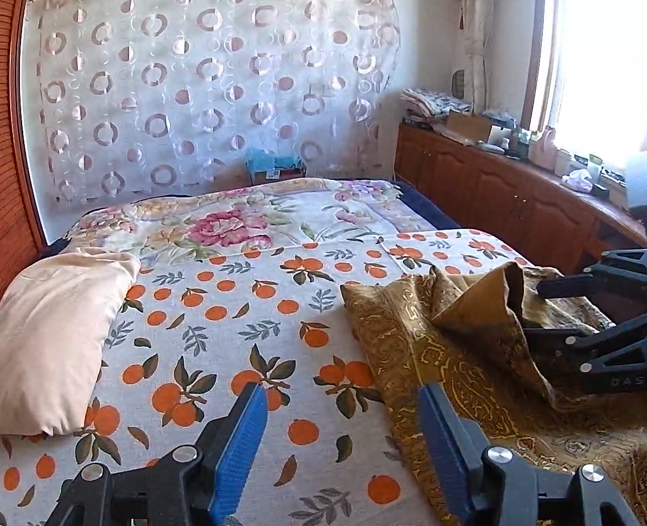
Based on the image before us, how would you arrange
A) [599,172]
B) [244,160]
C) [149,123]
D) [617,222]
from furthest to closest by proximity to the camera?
1. [244,160]
2. [149,123]
3. [599,172]
4. [617,222]

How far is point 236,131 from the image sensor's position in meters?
1.857

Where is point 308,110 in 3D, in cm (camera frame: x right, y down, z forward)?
(-10.1, -95.6, 193.1)

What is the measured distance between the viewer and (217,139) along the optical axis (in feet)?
6.028

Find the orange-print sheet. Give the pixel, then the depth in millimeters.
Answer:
[221, 356], 254 millimeters

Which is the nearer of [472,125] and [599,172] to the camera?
[599,172]

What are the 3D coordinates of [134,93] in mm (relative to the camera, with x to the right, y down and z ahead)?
(-1064, -995, 1495)

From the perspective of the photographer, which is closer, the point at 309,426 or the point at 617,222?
the point at 309,426

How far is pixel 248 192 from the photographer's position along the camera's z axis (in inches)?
52.31

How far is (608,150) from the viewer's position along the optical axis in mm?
1208

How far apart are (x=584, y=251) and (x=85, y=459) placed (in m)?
1.582

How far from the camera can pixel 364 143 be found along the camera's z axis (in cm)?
214.3

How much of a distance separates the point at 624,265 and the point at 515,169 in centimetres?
150.4

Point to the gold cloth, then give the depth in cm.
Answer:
(464, 378), 20.9 cm

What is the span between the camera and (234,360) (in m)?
0.251

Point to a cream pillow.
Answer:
(47, 339)

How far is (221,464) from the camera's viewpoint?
0.227 ft

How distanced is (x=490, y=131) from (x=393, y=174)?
0.864 meters

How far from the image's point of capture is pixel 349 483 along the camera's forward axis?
169mm

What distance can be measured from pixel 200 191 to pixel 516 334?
6.658ft
